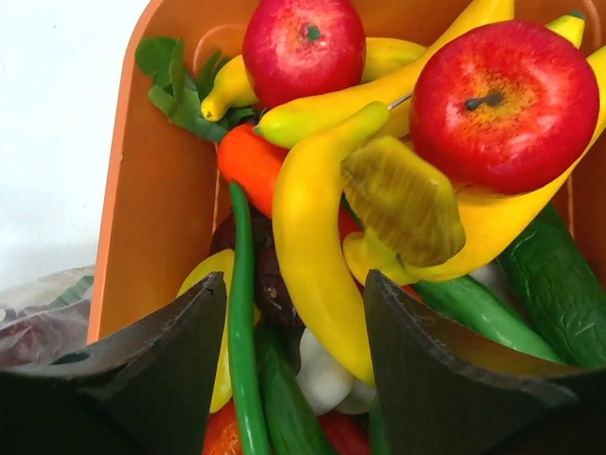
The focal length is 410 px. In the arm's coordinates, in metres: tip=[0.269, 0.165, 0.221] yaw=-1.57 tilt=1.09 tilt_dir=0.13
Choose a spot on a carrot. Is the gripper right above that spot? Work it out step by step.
Carrot: at (251, 158)
Where the gripper would land: (311, 281)
Error right in the picture ≈ -0.046 m
Error up in the picture ≈ 0.078 m
Picture right, in the arm's axes = (cos(yaw), sin(yaw)) = (cos(-1.57), sin(-1.57)) = (0.001, -1.000)
Picture up, in the arm's axes = (-sin(yaw), cos(yaw)) = (1.000, 0.001)
Move = error right × picture right + error up × picture up = -0.046 × (0.001, -1.000) + 0.078 × (1.000, 0.001) = (0.078, 0.046) m
Goal = tip + move = (0.269, 0.165) + (0.078, 0.046) = (0.347, 0.211) m
Length of the move = √(0.078² + 0.046²) = 0.091 m
Lined up (within 0.02 m)? 0.091 ≥ 0.02, so no
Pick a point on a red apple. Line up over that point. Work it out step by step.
Red apple: at (505, 99)
Where the gripper would land: (311, 281)
Error right in the picture ≈ 0.084 m
Error up in the picture ≈ 0.069 m
Picture right, in the arm's axes = (cos(yaw), sin(yaw)) = (cos(-1.57), sin(-1.57)) = (0.001, -1.000)
Picture up, in the arm's axes = (-sin(yaw), cos(yaw)) = (1.000, 0.001)
Move = error right × picture right + error up × picture up = 0.084 × (0.001, -1.000) + 0.069 × (1.000, 0.001) = (0.069, -0.084) m
Goal = tip + move = (0.269, 0.165) + (0.069, -0.084) = (0.338, 0.081) m
Length of the move = √(0.069² + (-0.084)²) = 0.109 m
Lined up before moving (within 0.02 m)? 0.109 ≥ 0.02, so no
